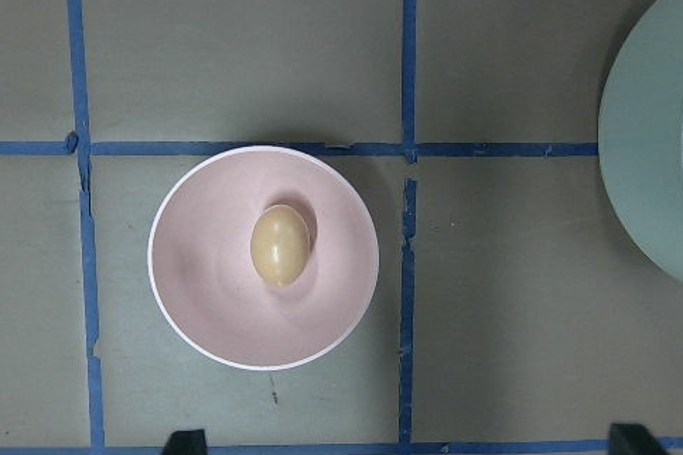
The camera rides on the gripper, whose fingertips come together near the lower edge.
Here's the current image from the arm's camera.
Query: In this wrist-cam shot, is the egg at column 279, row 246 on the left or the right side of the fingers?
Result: From what I can see, left.
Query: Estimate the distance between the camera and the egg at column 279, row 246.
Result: Around 45.7 cm.
